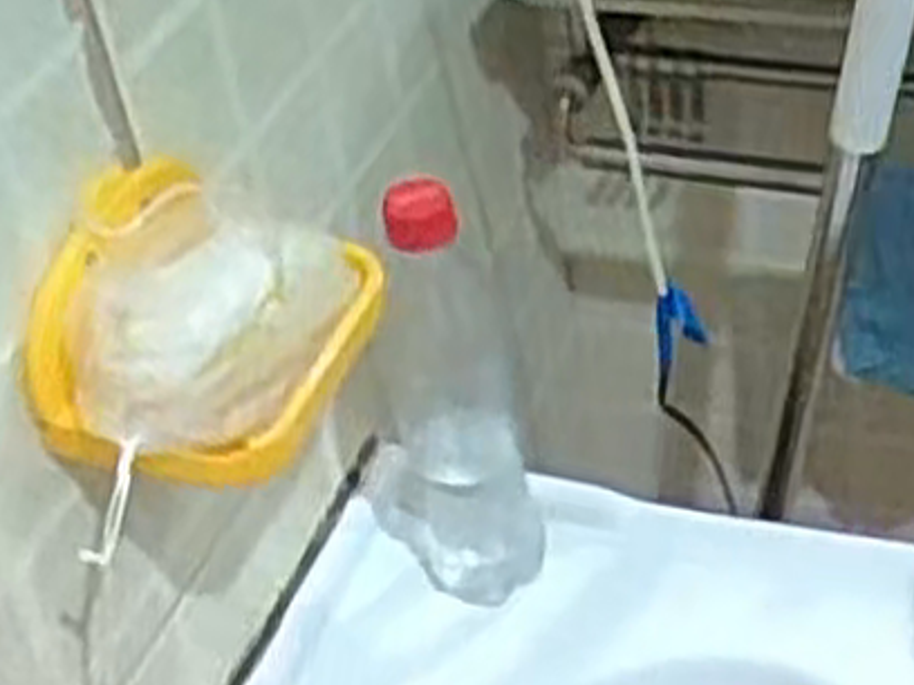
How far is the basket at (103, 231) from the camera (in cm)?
66.7
